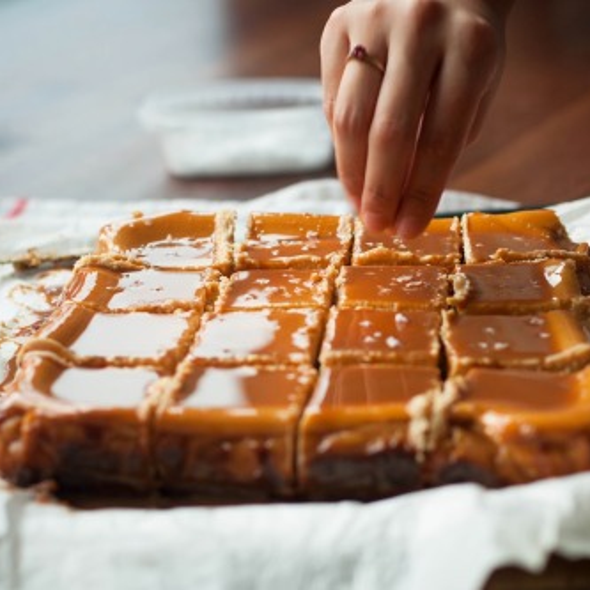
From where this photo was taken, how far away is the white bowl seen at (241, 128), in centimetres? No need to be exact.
90
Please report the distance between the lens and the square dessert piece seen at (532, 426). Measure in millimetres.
571
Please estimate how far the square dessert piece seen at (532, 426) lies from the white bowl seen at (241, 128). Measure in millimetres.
370
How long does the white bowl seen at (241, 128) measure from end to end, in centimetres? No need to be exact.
9
